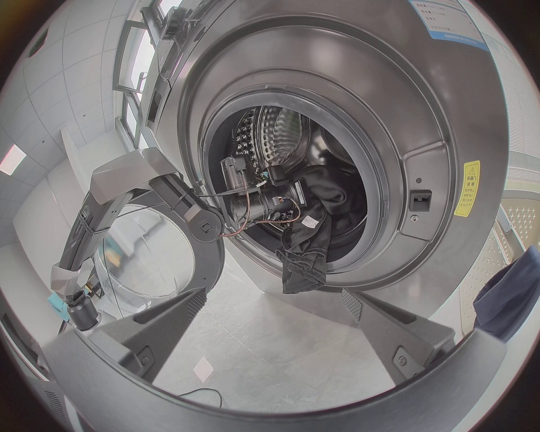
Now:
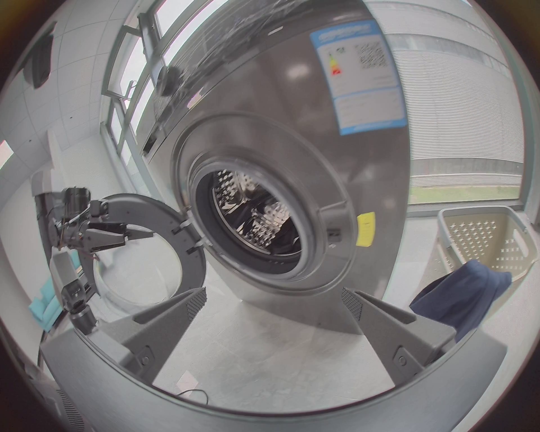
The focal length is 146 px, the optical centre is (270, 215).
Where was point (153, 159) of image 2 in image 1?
[160, 125]
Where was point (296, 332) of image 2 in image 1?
[326, 331]
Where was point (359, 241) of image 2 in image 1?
[458, 207]
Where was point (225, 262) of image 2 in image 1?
[246, 249]
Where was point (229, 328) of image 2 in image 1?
[249, 323]
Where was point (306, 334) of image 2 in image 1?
[337, 334]
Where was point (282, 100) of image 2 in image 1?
out of view
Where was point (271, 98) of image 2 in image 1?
out of view
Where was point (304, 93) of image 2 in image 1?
out of view
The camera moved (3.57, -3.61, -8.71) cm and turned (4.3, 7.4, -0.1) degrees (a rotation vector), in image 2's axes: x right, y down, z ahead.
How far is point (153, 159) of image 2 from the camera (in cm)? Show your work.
Match in image 1: (160, 125)
Lens distortion: too large to triangulate
Estimated depth ≈ 32.4 cm
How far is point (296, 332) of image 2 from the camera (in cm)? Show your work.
Match in image 1: (326, 331)
Lens distortion: too large to triangulate
Estimated depth ≈ 46.4 cm
